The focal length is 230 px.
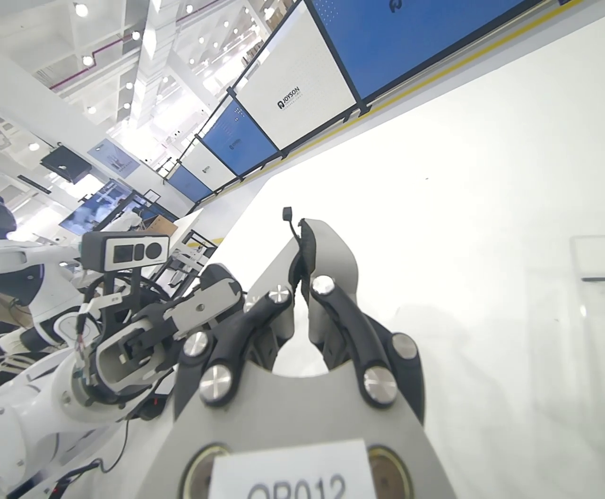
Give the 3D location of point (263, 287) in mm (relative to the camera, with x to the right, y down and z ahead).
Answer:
(-18, 20, 89)

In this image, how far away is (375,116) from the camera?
1.917 m

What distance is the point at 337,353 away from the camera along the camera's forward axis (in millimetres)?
82

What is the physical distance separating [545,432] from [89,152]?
5.639m

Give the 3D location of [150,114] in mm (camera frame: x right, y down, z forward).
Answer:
(-3713, -2950, 5022)

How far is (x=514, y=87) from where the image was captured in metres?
0.275

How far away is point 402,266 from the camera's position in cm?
22.1

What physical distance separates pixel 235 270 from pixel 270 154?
2.889m

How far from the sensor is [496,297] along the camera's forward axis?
156mm

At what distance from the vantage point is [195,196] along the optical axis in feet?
14.797

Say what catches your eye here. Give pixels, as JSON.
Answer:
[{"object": "zip tie", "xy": [286, 213]}]

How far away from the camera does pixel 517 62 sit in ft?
0.990

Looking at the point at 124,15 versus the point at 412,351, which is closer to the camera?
the point at 412,351

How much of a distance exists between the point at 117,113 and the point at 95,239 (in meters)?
6.811

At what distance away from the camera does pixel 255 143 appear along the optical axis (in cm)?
296.9

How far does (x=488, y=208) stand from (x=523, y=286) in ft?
0.274

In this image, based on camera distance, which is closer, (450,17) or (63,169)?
(450,17)

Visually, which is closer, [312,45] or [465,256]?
[465,256]
